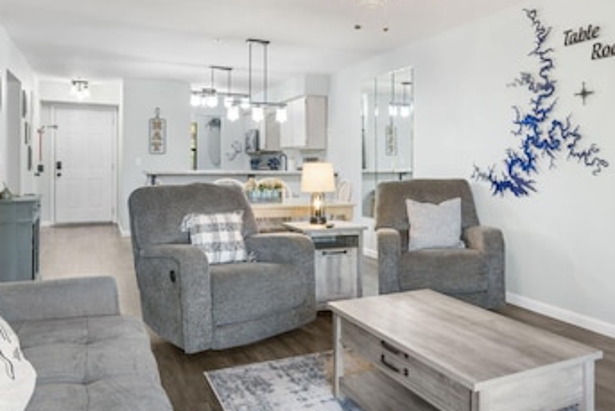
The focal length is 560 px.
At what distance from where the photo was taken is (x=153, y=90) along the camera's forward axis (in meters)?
8.56

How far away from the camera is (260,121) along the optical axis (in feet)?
32.1

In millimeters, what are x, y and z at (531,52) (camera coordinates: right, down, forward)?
(1720, -1169, 4052)

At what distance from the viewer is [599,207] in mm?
3584

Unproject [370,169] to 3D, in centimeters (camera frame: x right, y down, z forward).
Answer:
(80, -46, 691)

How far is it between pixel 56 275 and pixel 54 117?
4.81 m

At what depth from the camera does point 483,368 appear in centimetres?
184

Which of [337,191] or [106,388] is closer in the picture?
[106,388]

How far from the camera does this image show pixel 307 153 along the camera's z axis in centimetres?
839

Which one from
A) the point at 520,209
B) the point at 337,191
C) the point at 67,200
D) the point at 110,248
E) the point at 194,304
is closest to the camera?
the point at 194,304

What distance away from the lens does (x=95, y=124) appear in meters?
10.0

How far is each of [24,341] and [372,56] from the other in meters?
5.11

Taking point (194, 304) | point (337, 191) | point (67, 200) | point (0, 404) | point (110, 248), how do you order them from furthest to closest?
point (67, 200) > point (110, 248) > point (337, 191) > point (194, 304) > point (0, 404)

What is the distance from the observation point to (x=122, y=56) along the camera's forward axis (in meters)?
6.62

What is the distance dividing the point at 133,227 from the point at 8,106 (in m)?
3.51

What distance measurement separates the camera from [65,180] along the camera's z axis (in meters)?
9.91

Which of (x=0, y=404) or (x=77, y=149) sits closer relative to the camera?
(x=0, y=404)

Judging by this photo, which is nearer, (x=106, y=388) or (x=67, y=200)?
(x=106, y=388)

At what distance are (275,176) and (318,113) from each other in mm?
1060

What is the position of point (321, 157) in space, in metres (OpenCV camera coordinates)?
(0.23, -0.71, 8.09)

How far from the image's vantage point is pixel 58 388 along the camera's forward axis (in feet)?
5.93

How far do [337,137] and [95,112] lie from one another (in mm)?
4759

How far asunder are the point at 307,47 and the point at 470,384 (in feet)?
15.6
